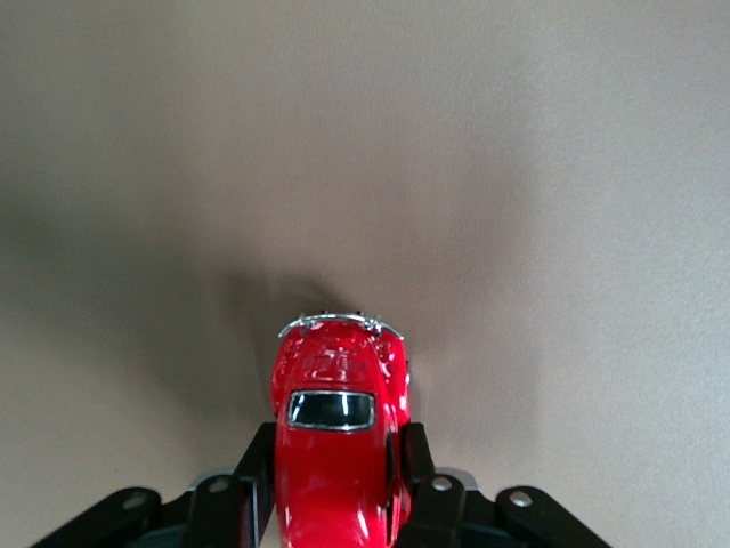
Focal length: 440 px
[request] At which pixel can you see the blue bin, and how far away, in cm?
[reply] The camera can't see the blue bin from here.
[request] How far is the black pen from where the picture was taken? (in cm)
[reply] I don't see any black pen in this image.
[request] Point to the beetle toy, then give the depth in cm.
[reply] (337, 445), 12.4 centimeters
